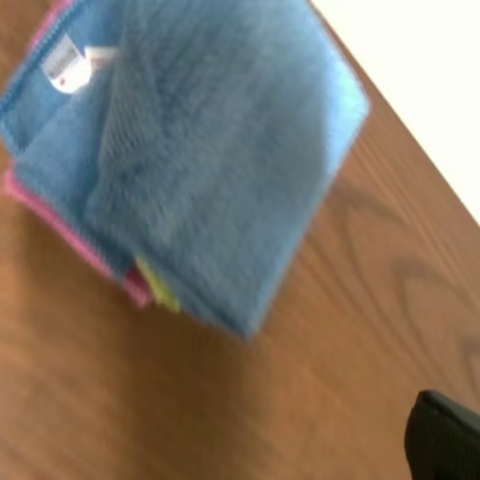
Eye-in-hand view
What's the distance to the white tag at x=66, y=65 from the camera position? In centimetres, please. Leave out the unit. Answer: 16.7
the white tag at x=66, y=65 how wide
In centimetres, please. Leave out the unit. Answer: 1.6
